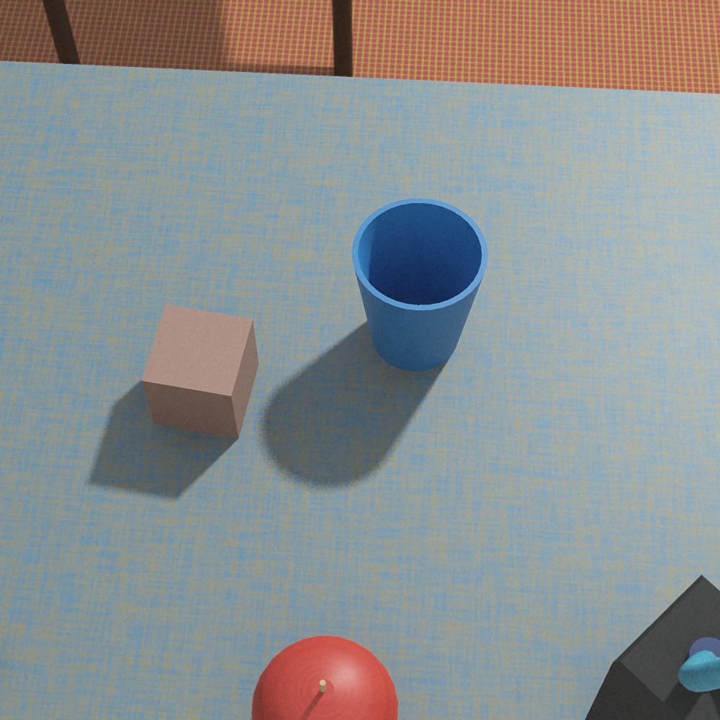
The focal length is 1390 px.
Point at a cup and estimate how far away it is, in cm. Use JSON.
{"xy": [418, 272], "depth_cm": 74.1}
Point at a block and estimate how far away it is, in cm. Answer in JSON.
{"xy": [201, 371], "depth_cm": 68.6}
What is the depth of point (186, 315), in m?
0.703
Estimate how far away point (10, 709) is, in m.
0.647
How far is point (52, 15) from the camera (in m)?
1.816
